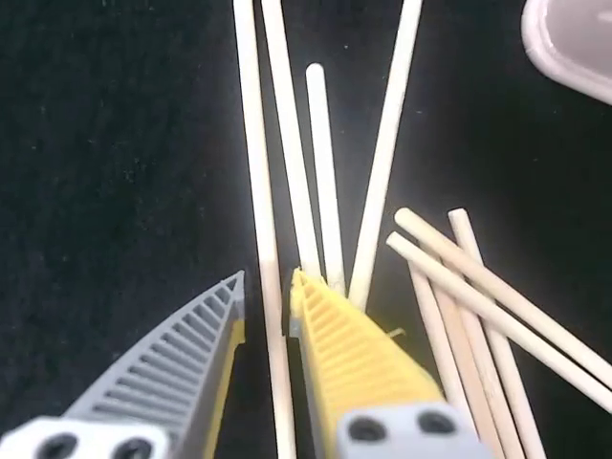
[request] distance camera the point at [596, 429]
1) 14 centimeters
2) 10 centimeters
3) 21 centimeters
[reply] 1
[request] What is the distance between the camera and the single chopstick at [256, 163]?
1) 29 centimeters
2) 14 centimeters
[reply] 2
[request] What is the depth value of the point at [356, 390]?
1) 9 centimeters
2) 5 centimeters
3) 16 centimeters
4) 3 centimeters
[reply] 1
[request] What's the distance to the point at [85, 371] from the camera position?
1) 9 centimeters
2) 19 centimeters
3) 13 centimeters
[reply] 3
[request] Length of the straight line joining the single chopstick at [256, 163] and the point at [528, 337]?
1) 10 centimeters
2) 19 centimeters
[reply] 1
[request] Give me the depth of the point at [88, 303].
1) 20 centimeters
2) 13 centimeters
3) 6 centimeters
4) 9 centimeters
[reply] 2
